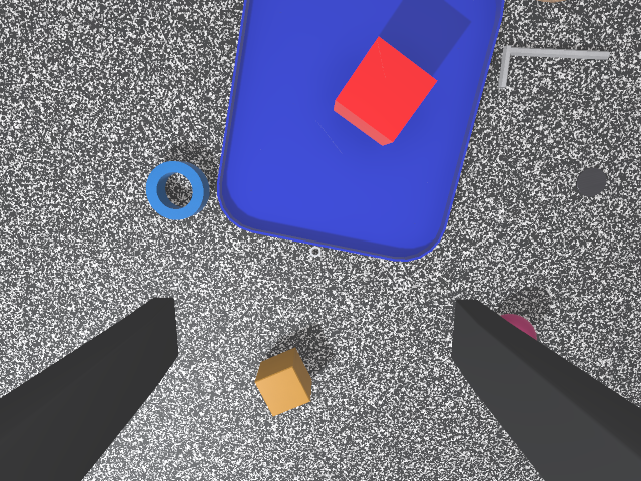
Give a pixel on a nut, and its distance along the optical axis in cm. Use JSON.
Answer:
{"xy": [317, 254], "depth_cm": 35.9}

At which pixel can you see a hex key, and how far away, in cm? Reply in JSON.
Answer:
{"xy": [544, 53], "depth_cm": 32.6}

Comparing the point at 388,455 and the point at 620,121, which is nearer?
the point at 620,121

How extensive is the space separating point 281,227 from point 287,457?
243mm

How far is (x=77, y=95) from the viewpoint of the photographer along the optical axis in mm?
338

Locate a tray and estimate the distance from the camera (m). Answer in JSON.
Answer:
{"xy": [325, 156], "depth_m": 0.344}

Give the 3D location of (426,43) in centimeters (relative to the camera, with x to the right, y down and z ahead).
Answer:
(8.8, -16.4, 32.7)

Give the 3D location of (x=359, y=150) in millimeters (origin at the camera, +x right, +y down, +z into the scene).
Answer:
(33, -79, 343)

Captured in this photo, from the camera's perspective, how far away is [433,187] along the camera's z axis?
0.349 metres

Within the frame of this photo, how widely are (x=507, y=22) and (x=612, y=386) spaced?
353 millimetres

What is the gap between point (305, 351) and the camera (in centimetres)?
38.2

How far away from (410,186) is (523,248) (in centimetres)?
12.0

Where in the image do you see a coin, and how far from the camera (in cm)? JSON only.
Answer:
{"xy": [591, 181], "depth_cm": 34.9}

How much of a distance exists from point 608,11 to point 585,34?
0.024 meters

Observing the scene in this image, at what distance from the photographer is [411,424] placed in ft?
1.302

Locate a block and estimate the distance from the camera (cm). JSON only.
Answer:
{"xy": [383, 93], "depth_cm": 28.4}

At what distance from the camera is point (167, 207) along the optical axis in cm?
33.7

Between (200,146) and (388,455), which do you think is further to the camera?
(388,455)

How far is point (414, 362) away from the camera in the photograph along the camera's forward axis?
384 millimetres

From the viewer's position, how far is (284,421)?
1.302 ft

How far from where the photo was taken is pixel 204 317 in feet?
1.234
